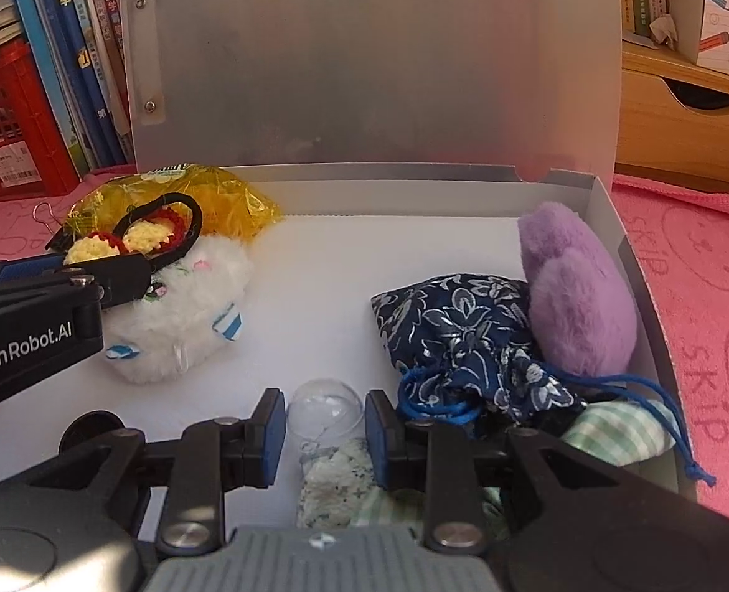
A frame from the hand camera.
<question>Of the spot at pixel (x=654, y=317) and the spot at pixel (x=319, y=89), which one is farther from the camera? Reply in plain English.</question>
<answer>The spot at pixel (x=319, y=89) sits farther back.</answer>
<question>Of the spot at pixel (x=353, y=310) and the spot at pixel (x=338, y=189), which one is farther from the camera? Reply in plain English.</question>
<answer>The spot at pixel (x=338, y=189) sits farther back.</answer>
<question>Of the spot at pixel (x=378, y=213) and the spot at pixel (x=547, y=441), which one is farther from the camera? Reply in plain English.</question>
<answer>The spot at pixel (x=378, y=213) sits farther back.</answer>
